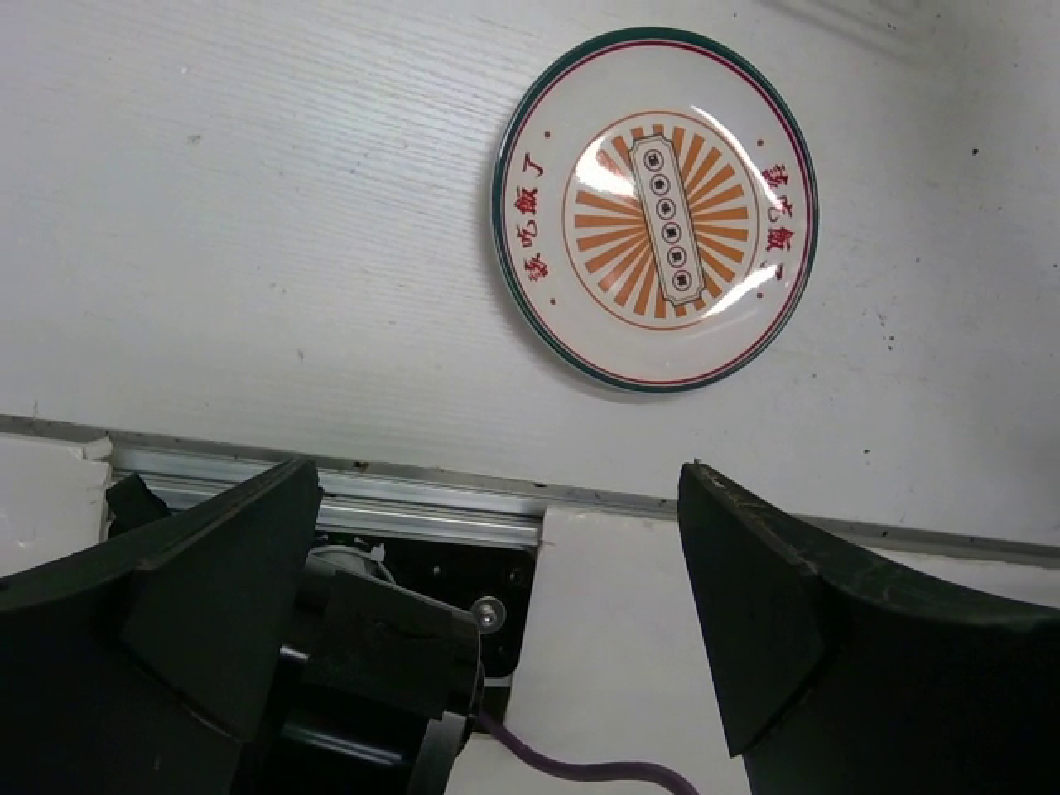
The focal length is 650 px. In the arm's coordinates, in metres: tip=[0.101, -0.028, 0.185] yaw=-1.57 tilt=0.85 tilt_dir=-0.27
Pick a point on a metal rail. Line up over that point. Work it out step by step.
Metal rail: pixel (414, 505)
Where the gripper would land: (404, 411)
Error right in the picture: about 0.005 m
Error up in the picture: about -0.049 m
Picture right, in the arm's axes = (cos(yaw), sin(yaw)) = (cos(-1.57), sin(-1.57)) = (0.001, -1.000)
Picture up, in the arm's axes = (-sin(yaw), cos(yaw)) = (1.000, 0.001)
Move = error right * picture right + error up * picture up = 0.005 * (0.001, -1.000) + (-0.049) * (1.000, 0.001) = (-0.049, -0.005) m
Goal = tip + move = (0.101, -0.028) + (-0.049, -0.005) = (0.052, -0.033) m
Distance to move = sqrt((-0.049)^2 + (-0.005)^2) = 0.049 m
Lined up before the move (within 0.02 m)? 0.049 >= 0.02, so no
